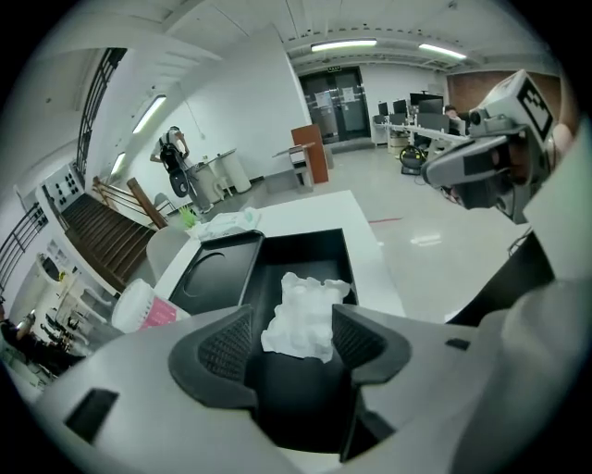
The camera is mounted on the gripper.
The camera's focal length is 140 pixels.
- est. distance pixel (217, 173) to the white wad @ (304, 314): 3.15 meters
- estimated 3D distance, pixel (179, 181) to pixel (218, 183): 0.79 meters
- 3D dist pixel (187, 249) to pixel (304, 165): 2.05 meters
- distance from pixel (261, 235) to pixel (188, 181): 2.50 meters
- pixel (304, 165) observed depth: 2.03 meters
- pixel (261, 235)/the white wad @ (304, 314) closer to camera: the white wad @ (304, 314)
